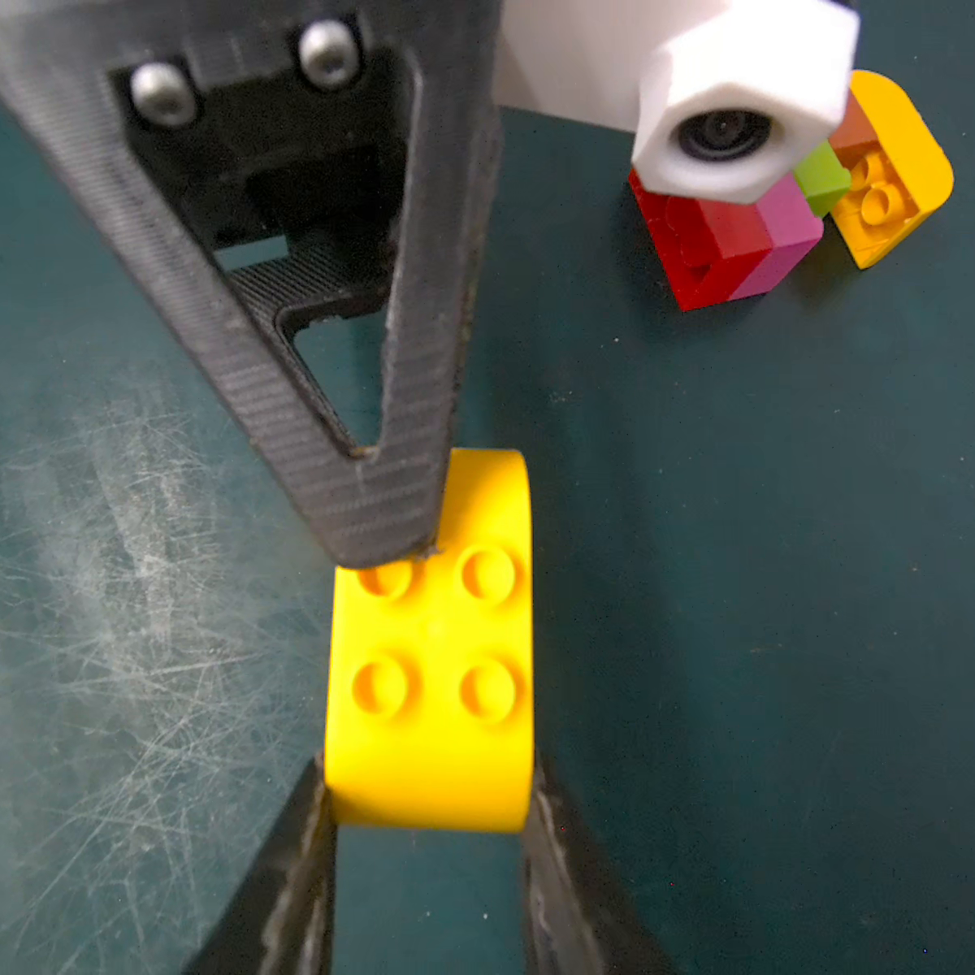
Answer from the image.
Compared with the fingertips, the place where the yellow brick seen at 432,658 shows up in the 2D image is higher.
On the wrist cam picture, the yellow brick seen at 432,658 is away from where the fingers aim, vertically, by 24 mm up.
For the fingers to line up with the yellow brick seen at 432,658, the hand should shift 3 mm right.
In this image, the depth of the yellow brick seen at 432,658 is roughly 89 mm.
